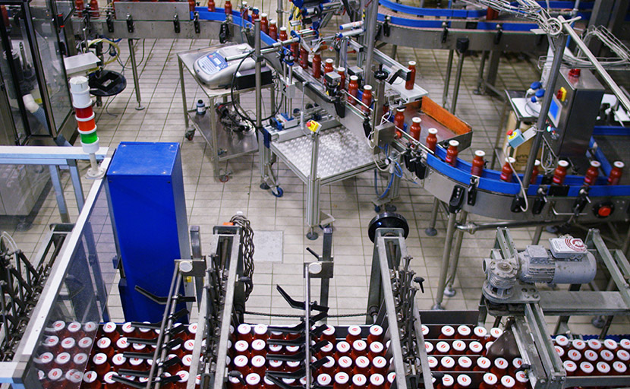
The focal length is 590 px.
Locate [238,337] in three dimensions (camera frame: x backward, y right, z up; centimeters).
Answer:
(-299, -38, -72)

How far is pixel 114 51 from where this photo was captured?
7.62m

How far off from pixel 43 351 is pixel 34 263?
0.97 m

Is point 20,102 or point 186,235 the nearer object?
point 186,235

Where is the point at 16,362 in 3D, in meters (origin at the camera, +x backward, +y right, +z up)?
(-2.11, -1.06, -0.59)

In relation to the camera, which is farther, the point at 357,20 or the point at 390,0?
the point at 390,0

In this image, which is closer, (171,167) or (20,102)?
(171,167)

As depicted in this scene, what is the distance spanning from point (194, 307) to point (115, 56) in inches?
173

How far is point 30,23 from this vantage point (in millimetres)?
5570

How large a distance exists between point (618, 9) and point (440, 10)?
186cm

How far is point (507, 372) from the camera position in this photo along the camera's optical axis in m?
2.96

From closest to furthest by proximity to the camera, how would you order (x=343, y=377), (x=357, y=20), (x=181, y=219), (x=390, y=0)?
1. (x=343, y=377)
2. (x=181, y=219)
3. (x=357, y=20)
4. (x=390, y=0)

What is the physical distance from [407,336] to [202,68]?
405cm

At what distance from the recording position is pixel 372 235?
338 centimetres

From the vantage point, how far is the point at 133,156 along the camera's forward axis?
322 centimetres

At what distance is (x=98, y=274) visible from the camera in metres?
3.14

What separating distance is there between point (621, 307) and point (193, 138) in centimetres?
495

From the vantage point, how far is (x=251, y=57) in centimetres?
604

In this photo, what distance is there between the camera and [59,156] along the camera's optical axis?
124 inches

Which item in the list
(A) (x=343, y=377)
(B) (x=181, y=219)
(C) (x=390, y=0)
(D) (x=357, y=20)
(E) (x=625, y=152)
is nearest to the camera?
(A) (x=343, y=377)

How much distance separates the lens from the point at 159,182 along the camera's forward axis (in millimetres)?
3129

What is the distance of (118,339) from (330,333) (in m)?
1.08

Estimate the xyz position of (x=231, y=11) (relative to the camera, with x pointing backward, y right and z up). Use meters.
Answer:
(-6.80, -0.95, 2.09)
